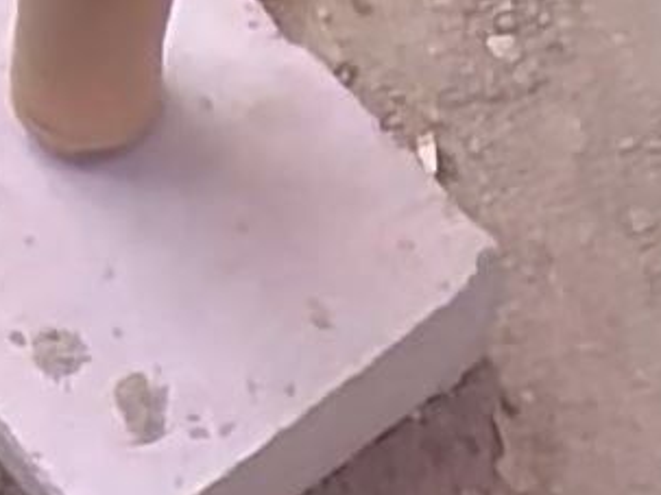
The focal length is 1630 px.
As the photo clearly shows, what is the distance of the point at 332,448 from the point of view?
2.230 ft

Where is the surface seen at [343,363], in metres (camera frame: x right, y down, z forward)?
(0.005, 0.044, 0.622)

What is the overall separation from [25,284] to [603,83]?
0.311 metres

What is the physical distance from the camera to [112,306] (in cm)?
63.9

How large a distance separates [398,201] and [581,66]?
18.7 centimetres

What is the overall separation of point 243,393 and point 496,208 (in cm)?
19.7

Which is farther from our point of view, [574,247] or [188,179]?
[574,247]

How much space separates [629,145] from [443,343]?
177 mm

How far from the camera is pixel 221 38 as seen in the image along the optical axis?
687mm

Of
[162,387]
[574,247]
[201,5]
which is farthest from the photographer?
[574,247]

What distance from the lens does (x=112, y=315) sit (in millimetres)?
637

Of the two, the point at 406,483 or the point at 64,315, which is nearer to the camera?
the point at 64,315

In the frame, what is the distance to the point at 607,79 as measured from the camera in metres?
0.796

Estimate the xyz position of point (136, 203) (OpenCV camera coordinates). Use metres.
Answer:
(-0.079, -0.018, 0.662)

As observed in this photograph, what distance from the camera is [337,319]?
2.068ft

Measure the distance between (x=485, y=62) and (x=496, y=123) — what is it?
0.118 feet

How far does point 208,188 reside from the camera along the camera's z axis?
2.180 feet

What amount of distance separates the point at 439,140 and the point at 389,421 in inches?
6.06

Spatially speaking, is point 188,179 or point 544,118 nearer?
point 188,179

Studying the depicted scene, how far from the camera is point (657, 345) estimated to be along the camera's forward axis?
736mm

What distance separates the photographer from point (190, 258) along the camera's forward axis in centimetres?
65.0

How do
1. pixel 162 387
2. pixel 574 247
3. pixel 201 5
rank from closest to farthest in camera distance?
pixel 162 387
pixel 201 5
pixel 574 247

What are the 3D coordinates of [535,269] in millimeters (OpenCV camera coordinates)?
(94, 10, 753)
